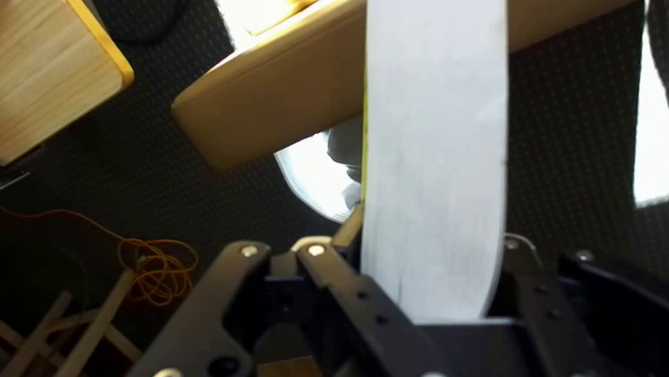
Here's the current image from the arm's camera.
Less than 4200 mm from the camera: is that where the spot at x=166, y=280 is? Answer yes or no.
yes
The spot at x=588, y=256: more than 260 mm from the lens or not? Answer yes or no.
no
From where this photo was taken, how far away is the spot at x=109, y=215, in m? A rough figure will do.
1.63 m
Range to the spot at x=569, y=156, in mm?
1089 mm
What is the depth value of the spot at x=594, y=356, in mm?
76 mm
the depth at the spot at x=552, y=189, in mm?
1145 mm
